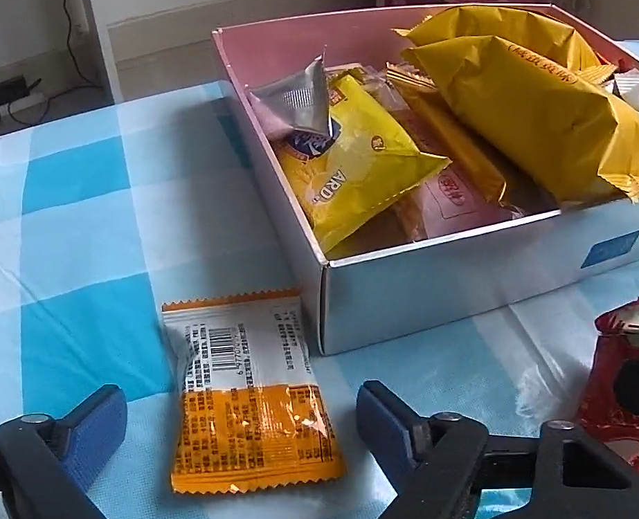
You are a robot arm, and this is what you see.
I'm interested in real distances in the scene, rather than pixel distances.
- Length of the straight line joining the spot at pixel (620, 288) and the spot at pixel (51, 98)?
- 108.5 cm
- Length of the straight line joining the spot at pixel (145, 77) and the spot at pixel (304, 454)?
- 104.2 cm
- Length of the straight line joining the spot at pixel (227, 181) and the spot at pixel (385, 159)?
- 8.4 cm
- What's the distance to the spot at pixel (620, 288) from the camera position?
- 19.8 cm
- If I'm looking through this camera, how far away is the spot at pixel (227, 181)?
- 23.8 cm
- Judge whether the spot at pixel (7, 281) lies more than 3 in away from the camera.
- Yes
